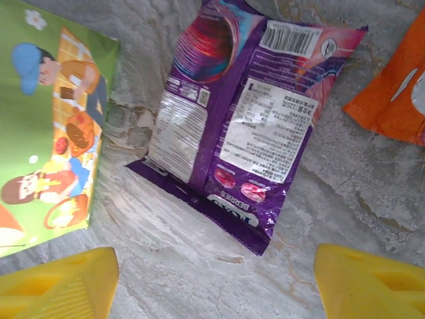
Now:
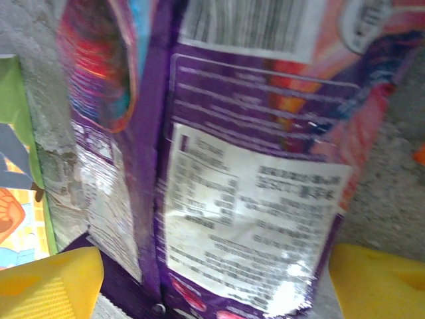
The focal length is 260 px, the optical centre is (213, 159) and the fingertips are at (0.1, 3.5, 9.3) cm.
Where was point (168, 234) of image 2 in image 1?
[228, 134]
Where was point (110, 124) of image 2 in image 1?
[205, 78]
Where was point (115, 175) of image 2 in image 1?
[194, 109]
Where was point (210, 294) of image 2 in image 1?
[241, 171]
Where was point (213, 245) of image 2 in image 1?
[253, 138]
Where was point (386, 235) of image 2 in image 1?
[329, 151]
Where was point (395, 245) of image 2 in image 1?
[332, 156]
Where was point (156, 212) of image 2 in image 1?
[225, 121]
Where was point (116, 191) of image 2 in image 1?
[190, 119]
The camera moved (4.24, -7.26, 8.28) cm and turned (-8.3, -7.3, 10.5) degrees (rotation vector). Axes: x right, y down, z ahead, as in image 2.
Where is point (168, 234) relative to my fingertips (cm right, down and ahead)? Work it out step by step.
Match in image 1: (228, 134)
Lens distortion: small
Corrected for the turn = (228, 134) rotated by (8.3, 7.3, -10.5) degrees = (254, 89)
Disparity in y = 89 − 234 = -145 px
Pixels from centre = 89 − 159 = -70 px
Depth = (focal length × move down − pixels from centre × move ahead) / disparity = (260 × (-7.26) − (-70) × 8.28) / (-145) = (-1887.6 − (-579.6)) / (-145) = -1308 / (-145) = 9.0 cm
Right of the camera = (x − centre x) × depth / focal length = (168 − 213) × 9.0 / 260 = -1.6 cm
Down from the camera = (y − centre y) × depth / focal length = (234 − 159) × 9.0 / 260 = 2.6 cm
From the fingertips = (right, down, depth) − fingertips = (-1.6, 2.6, 9.0) − (0.1, 3.5, 9.3) = (-1.7, -0.9, -0.3) cm
Between the fingers? yes
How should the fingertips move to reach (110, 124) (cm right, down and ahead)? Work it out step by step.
Match in image 1: (205, 78)
Lens distortion: small
Corrected for the turn = (205, 78) rotated by (8.3, 7.3, -10.5) degrees = (219, 34)
Disparity in x = 219 − 110 = 109 px
Pixels from centre = 219 − 213 = 6 px
Depth = (focal length × move right − pixels from centre × move ahead) / disparity = (260 × 4.24 − 6 × 8.28) / 109 = (1102.4 − 49.68) / 109 = 1052.72 / 109 = 9.7 cm
Right of the camera = (x − centre x) × depth / focal length = (110 − 213) × 9.7 / 260 = -3.8 cm
Down from the camera = (y − centre y) × depth / focal length = (124 − 159) × 9.7 / 260 = -1.3 cm
From the fingertips = (right, down, depth) − fingertips = (-3.8, -1.3, 9.7) − (0.1, 3.5, 9.3) = (-3.9, -4.8, 0.4) cm
Between the fingers? no
